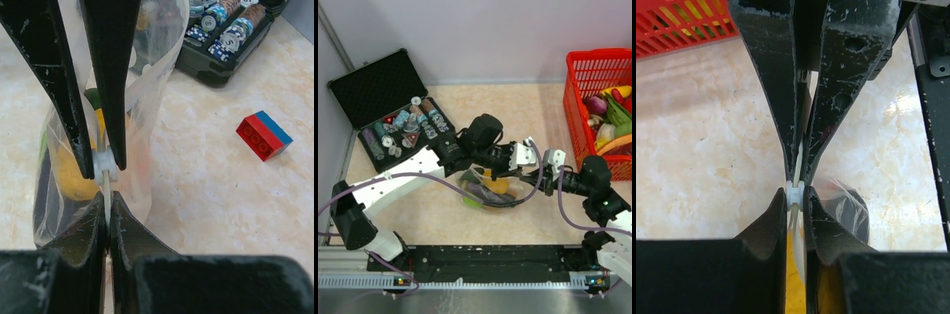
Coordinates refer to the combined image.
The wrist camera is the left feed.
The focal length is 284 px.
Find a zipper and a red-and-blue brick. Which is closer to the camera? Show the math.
Zipper: at (103, 163), depth ≈ 11.3 cm
Red-and-blue brick: at (265, 136), depth ≈ 39.8 cm
Depths: 11.3 < 39.8
Closer to the camera: zipper
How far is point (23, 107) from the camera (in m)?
0.43
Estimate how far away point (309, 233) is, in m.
0.36
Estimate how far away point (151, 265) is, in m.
0.03
